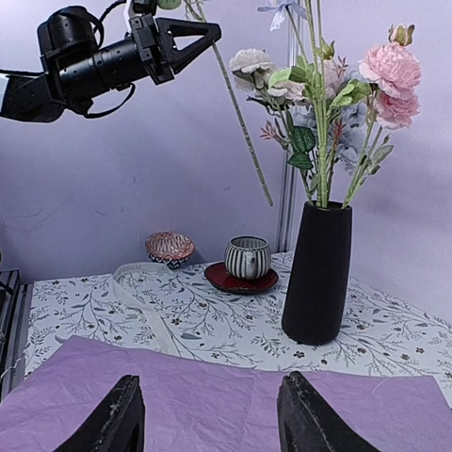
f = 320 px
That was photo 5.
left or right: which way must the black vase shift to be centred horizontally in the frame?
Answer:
Left
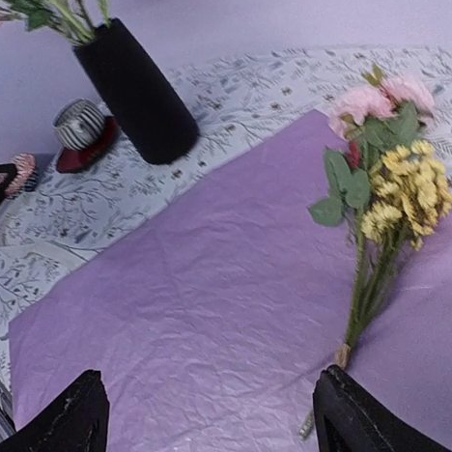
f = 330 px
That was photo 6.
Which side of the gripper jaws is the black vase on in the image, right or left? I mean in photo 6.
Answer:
Left
